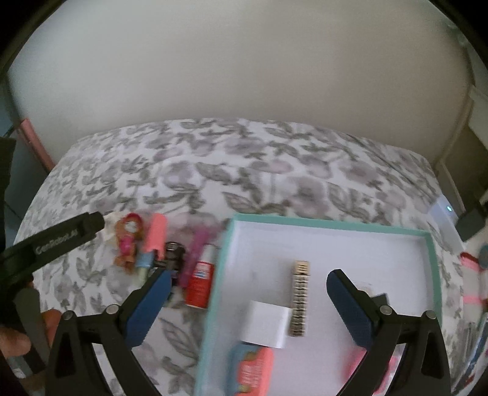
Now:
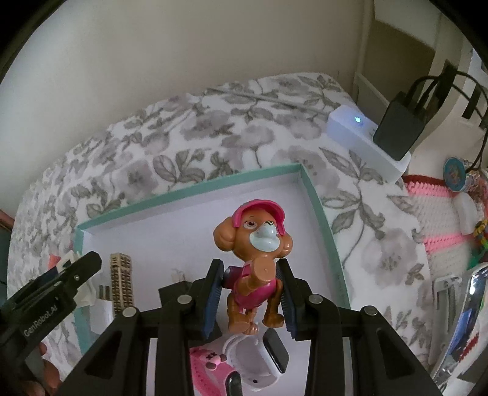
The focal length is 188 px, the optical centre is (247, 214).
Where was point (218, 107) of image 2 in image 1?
[365, 160]
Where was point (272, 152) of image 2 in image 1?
[407, 216]
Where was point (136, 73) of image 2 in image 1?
[287, 85]
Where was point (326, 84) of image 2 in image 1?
[426, 168]
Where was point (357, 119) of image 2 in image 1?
[448, 208]
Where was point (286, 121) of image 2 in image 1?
[410, 194]
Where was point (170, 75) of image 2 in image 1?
[316, 105]
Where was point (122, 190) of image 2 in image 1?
[285, 197]
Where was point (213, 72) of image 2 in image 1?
[351, 121]
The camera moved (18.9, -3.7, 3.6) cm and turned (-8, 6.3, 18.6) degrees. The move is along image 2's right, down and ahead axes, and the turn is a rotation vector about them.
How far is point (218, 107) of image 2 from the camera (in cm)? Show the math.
Match in image 1: (365, 160)
Lens distortion: too large to triangulate
Depth by eye ≈ 26.2 cm
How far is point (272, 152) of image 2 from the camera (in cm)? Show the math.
Match in image 1: (407, 216)
Lens distortion: too large to triangulate
Depth by eye ≈ 20.8 cm
